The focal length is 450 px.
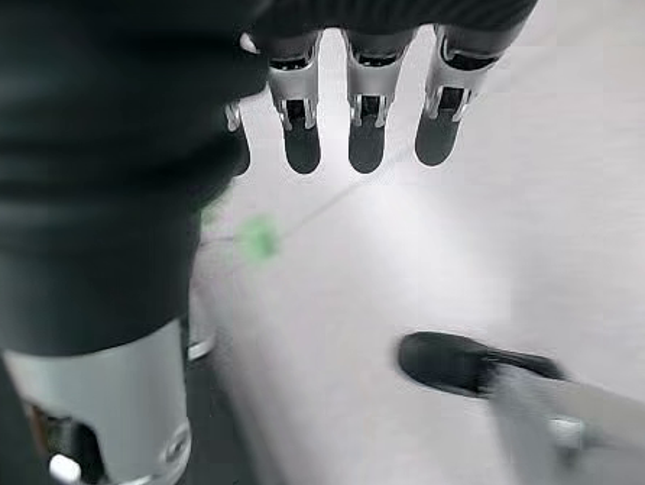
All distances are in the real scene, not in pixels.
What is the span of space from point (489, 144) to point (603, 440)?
403mm

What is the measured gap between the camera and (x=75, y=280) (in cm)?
5.6

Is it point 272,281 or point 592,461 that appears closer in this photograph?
point 592,461

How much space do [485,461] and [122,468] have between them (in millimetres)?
575

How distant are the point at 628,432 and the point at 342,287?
1.354 ft

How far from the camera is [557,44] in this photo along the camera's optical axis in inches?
22.63

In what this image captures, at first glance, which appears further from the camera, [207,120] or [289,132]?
[289,132]

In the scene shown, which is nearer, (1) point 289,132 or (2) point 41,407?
(2) point 41,407

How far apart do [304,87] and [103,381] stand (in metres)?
0.122

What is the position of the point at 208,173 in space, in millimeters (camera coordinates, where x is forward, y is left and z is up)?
(62, 15, 9)

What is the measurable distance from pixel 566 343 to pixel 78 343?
56.1 cm

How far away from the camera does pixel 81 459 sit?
6.8cm

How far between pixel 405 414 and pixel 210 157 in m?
0.597

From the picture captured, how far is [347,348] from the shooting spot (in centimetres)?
63.8

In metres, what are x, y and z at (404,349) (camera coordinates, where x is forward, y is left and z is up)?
(0.552, -0.099, -0.131)

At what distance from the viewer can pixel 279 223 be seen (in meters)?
0.711

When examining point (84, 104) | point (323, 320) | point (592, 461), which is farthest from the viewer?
point (323, 320)

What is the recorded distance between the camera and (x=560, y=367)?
0.519 m

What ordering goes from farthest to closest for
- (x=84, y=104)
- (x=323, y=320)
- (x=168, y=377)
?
(x=323, y=320)
(x=168, y=377)
(x=84, y=104)

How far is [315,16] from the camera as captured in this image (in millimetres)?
90

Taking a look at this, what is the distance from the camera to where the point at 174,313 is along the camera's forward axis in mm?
69

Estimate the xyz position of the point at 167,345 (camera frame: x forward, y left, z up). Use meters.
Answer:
(0.070, 0.024, -0.016)

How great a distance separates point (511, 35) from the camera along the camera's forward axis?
0.371ft
